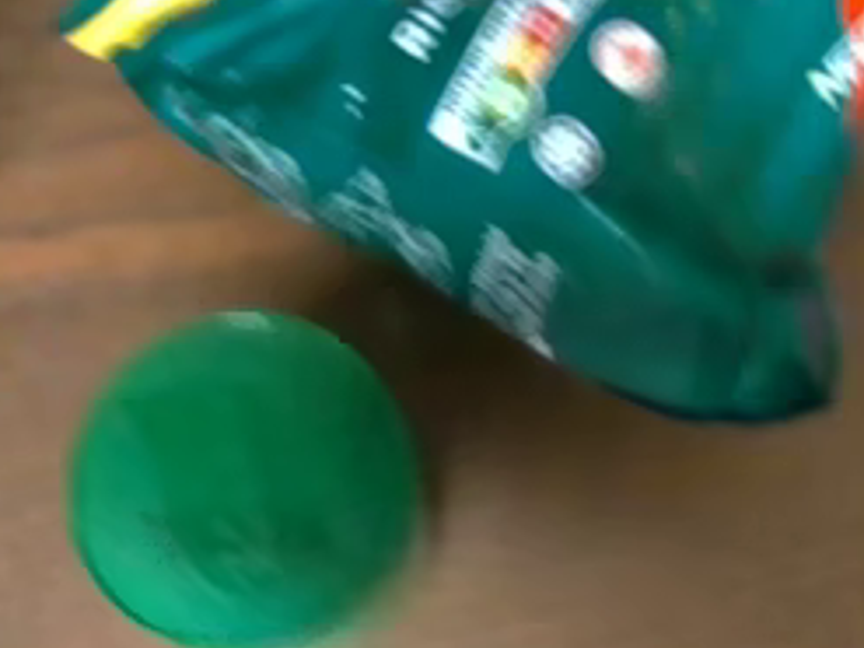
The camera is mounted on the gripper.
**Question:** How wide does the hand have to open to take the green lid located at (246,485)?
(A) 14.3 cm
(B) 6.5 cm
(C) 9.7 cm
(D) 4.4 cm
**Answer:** (B) 6.5 cm

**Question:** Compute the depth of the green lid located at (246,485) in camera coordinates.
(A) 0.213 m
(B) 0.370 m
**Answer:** (A) 0.213 m

